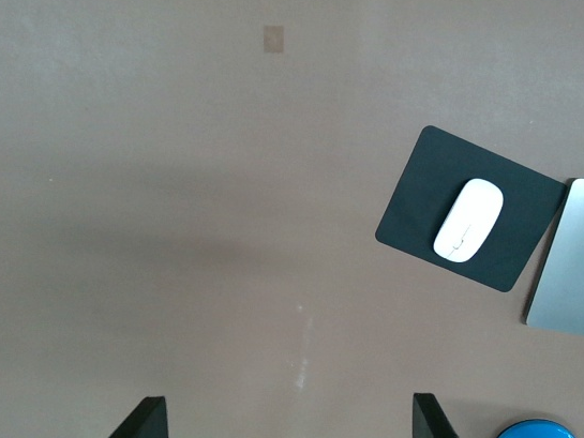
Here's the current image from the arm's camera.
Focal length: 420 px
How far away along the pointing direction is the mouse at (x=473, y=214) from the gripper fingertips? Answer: 36.6 cm
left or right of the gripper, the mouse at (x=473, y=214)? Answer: right
